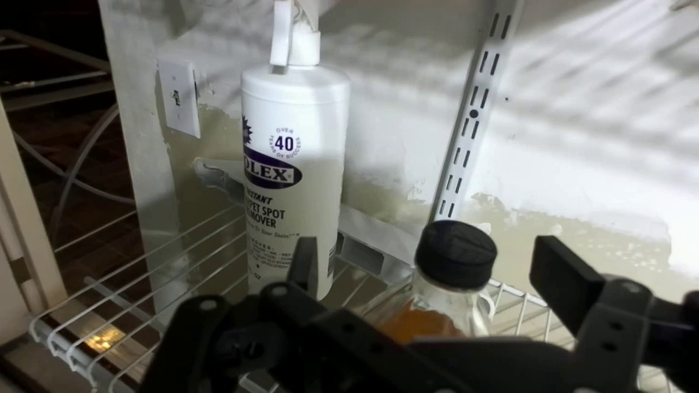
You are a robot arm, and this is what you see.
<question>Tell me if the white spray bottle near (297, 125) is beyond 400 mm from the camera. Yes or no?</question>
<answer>No</answer>
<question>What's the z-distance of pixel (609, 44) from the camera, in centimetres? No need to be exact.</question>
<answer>That's 33 cm.</answer>
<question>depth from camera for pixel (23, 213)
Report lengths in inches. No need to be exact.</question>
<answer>Depth: 55 in.</answer>
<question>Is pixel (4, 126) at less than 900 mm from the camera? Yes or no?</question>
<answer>No</answer>
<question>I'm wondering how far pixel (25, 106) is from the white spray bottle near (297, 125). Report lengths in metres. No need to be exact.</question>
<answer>My estimate is 1.74 m.</answer>
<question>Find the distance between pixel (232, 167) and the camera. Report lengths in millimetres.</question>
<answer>It's roughly 534 mm from the lens.</answer>
